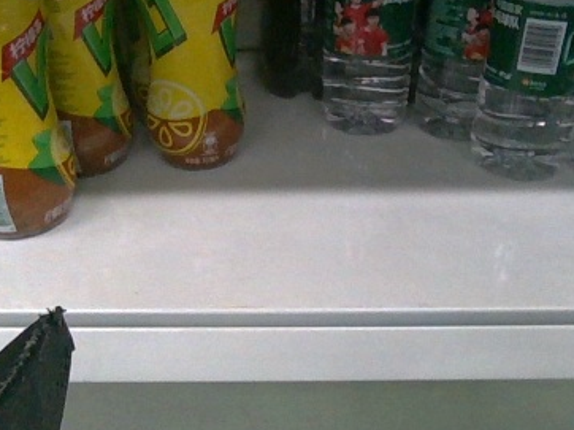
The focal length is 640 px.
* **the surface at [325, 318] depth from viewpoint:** 31.1 cm
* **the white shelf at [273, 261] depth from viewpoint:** 34.3 cm
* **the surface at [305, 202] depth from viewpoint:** 39.5 cm
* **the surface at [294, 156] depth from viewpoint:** 44.4 cm
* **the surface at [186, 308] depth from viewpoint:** 30.8 cm
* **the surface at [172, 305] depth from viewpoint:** 31.0 cm
